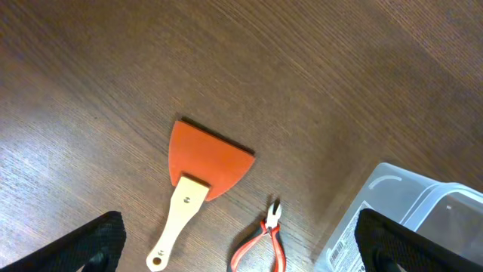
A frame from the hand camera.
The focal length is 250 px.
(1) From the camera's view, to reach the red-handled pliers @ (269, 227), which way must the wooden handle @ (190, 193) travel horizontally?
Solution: Right.
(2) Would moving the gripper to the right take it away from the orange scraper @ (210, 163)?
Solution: Yes.
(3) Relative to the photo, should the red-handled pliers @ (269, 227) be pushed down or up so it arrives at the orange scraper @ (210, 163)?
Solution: Up.
